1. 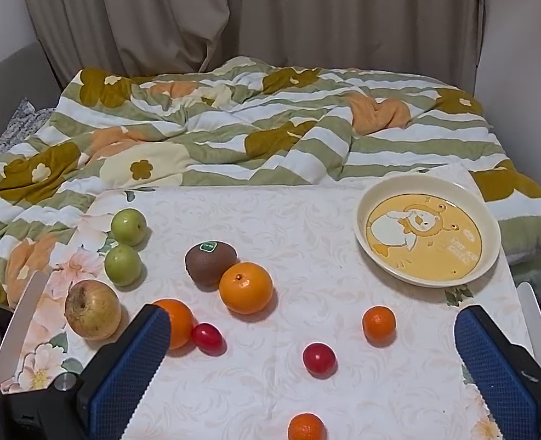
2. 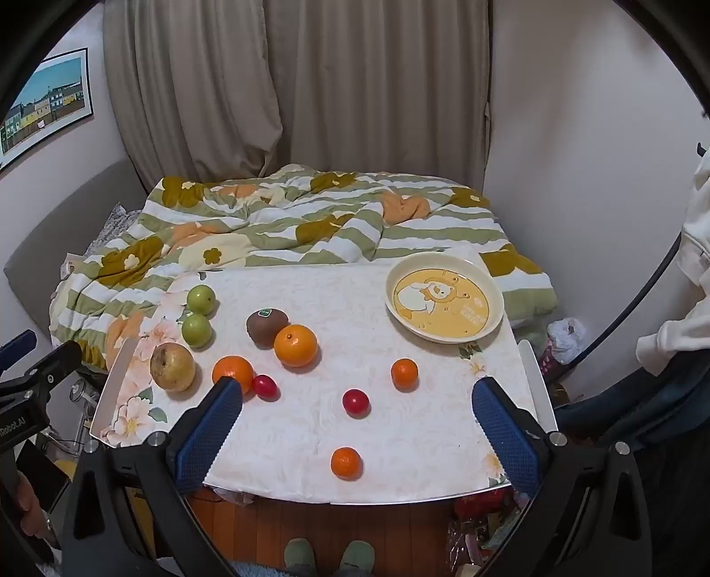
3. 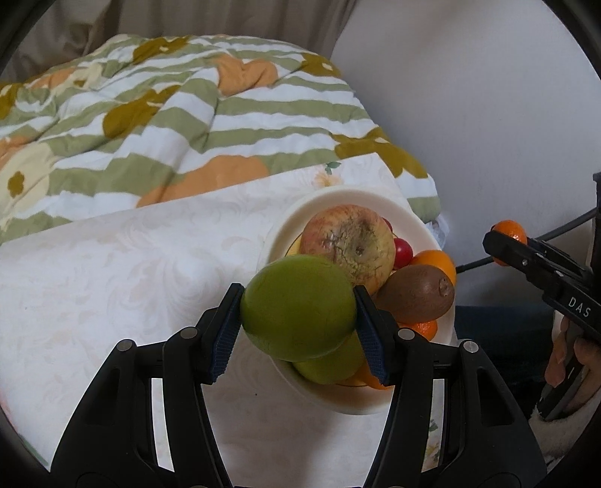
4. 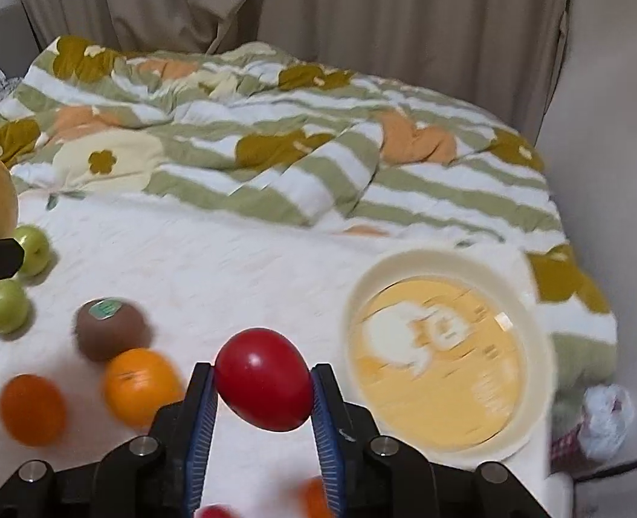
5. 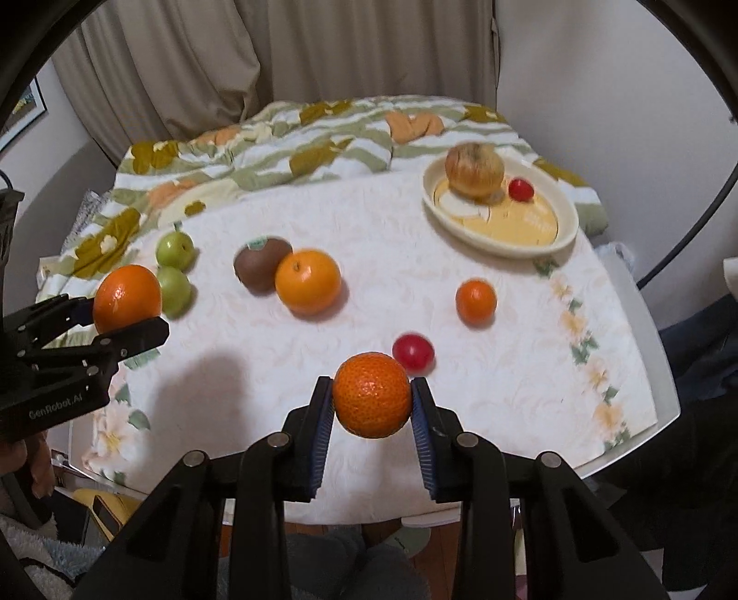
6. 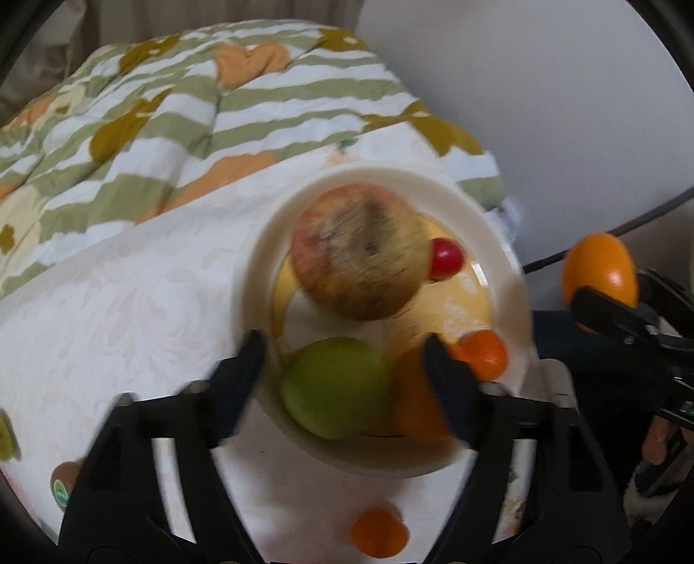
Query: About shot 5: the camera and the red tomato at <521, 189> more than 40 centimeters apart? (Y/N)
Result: N.
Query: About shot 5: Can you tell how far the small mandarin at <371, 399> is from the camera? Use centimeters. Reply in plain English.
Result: Estimated at 10.2 centimeters.
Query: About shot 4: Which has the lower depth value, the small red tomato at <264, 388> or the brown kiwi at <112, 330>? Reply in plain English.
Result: The small red tomato is in front.
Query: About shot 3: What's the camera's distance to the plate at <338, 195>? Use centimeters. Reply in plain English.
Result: The camera is 20.6 centimeters from the plate at <338, 195>.
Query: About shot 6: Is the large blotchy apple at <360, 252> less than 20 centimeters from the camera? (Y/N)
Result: Y.
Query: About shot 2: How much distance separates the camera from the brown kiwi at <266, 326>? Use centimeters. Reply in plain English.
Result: It's 37.3 centimeters away.
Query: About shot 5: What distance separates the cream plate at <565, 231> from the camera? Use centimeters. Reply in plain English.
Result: Close to 25.8 centimeters.
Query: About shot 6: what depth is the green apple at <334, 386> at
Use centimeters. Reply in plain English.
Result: 10.0 centimeters, roughly.
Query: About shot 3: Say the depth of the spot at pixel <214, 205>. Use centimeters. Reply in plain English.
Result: That's 20.8 centimeters.
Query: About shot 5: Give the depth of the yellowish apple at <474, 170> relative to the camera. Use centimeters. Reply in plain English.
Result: Somewhere near 27.0 centimeters.
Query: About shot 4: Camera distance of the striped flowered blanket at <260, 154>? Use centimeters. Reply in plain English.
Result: Approximately 73.7 centimeters.
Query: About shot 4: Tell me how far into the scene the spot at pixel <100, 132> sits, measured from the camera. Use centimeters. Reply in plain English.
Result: About 72.7 centimeters.
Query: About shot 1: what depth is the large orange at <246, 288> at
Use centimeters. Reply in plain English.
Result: About 34.9 centimeters.
